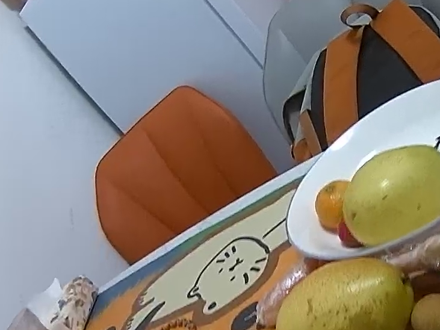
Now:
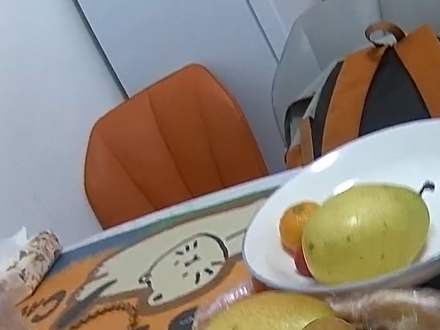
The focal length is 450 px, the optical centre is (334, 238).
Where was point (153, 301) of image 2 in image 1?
[208, 310]
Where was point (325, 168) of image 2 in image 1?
[342, 148]
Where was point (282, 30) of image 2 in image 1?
[259, 35]
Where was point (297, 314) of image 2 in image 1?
[364, 274]
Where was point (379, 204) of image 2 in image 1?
[403, 163]
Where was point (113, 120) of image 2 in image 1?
[114, 159]
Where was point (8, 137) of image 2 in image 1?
[17, 198]
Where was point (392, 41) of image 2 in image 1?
[367, 20]
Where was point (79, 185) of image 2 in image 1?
[97, 228]
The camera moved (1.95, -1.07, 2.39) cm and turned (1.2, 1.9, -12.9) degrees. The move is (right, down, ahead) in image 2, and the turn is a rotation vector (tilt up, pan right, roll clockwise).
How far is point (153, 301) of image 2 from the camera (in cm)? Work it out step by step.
Match in image 1: (208, 310)
Lens distortion: too large to triangulate
Depth by eye: about 39.9 cm
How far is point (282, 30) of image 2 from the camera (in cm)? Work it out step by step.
Match in image 1: (259, 35)
Lens distortion: too large to triangulate
Depth by eye: about 100.4 cm
